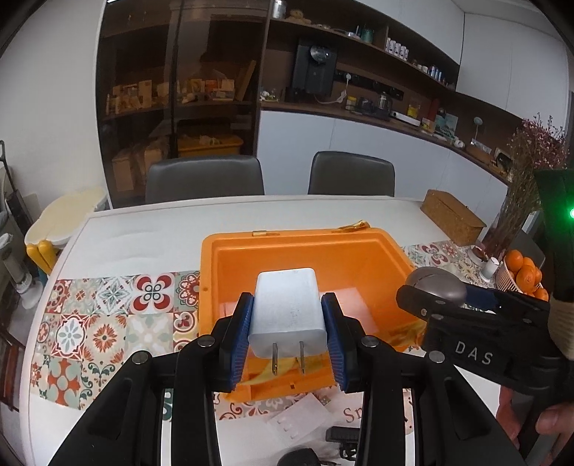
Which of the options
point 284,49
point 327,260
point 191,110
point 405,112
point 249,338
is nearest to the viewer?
point 249,338

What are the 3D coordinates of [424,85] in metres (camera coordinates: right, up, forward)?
(1.239, 1.359, 1.471)

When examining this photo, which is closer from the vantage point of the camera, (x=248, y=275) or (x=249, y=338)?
(x=249, y=338)

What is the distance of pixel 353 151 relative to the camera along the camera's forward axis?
1.23 metres

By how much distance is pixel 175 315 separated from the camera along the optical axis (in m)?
0.34

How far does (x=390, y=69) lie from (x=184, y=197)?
5.886ft

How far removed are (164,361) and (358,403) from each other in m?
0.32

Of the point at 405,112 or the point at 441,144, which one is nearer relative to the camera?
the point at 441,144

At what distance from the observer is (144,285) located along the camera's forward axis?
1.256ft

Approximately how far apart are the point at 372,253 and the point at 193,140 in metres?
1.18

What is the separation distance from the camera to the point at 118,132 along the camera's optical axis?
0.92m

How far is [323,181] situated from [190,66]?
107.4cm

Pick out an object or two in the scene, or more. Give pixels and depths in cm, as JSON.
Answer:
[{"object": "patterned table runner", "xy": [105, 319], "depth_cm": 29.7}, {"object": "open orange bin", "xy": [312, 249], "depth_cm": 34.5}, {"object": "white plug adapter", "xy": [287, 308], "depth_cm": 10.4}]

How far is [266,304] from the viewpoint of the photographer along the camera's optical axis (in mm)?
107

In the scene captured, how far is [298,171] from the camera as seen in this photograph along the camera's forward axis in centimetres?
119.7

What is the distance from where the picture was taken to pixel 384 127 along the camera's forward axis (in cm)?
117.9

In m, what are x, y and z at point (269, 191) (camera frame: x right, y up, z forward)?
(-0.094, 0.221, 1.212)

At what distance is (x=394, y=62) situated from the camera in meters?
1.22
